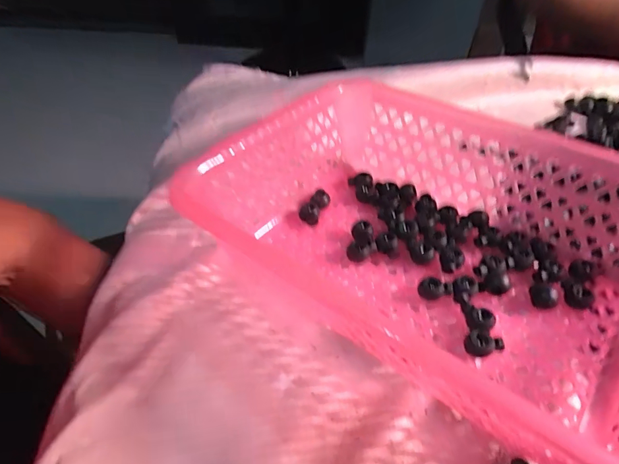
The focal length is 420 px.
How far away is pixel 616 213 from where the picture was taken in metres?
0.288

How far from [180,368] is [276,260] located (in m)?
0.107

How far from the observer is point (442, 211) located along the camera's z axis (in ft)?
1.130

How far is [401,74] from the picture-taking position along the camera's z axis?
1.538 feet

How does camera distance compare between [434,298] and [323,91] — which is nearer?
[434,298]

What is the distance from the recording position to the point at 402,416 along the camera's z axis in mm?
235

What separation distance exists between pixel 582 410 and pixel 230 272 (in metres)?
0.242

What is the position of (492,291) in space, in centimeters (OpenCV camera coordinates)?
(12.6, 4.1, 28.7)

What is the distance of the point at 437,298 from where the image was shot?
0.942 ft

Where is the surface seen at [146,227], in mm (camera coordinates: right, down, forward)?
(-134, -4, 343)

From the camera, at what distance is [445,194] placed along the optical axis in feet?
1.175

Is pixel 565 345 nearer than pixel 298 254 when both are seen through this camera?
Yes

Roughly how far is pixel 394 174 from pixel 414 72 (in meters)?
0.157

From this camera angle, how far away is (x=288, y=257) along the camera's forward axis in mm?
328

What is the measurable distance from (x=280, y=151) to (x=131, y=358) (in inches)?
7.35

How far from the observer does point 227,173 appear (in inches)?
12.13

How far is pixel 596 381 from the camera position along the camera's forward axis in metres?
0.247

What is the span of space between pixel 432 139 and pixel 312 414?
237 mm

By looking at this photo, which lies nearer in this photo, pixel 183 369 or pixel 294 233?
pixel 183 369

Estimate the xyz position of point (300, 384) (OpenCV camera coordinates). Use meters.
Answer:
(-0.006, 0.095, 0.256)

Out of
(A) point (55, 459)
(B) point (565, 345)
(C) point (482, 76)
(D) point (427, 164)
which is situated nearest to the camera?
(A) point (55, 459)

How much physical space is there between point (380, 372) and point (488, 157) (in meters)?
0.186

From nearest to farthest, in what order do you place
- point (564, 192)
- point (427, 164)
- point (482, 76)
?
point (564, 192) → point (427, 164) → point (482, 76)
